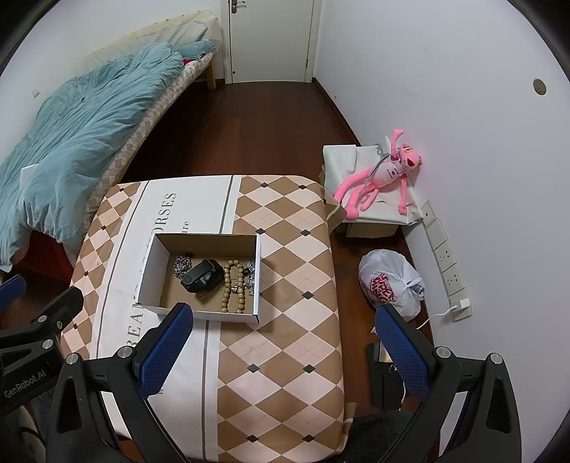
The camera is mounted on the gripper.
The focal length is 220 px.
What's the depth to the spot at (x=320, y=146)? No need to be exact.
Depth: 1.30 m.

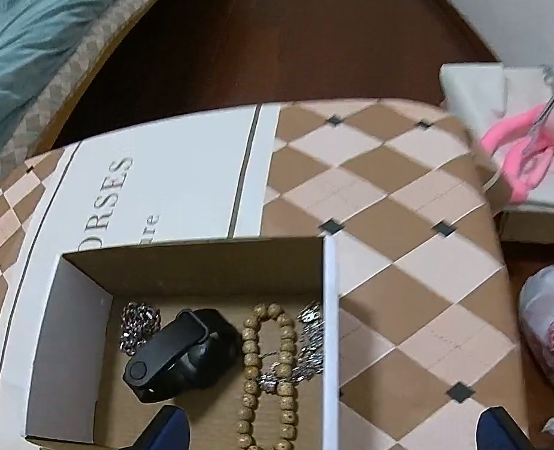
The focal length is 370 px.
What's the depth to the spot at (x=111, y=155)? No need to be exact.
Depth: 0.37 m.

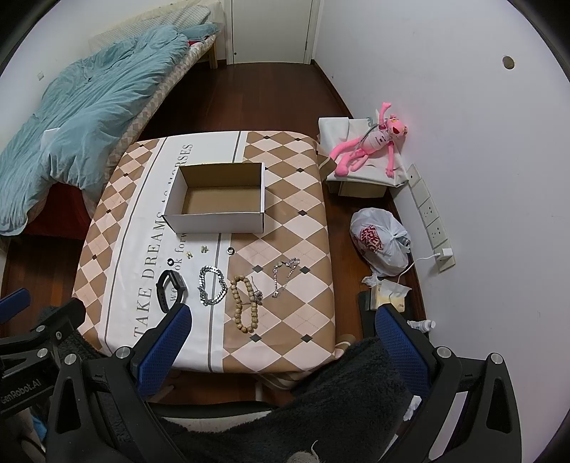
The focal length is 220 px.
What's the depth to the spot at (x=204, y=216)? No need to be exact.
Depth: 0.35 m.

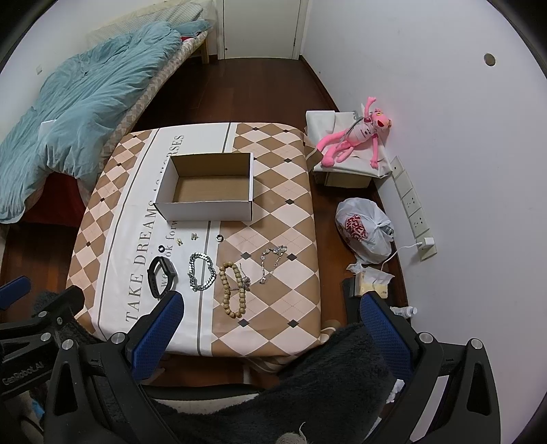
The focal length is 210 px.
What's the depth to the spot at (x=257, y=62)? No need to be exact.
Depth: 1.74 m.

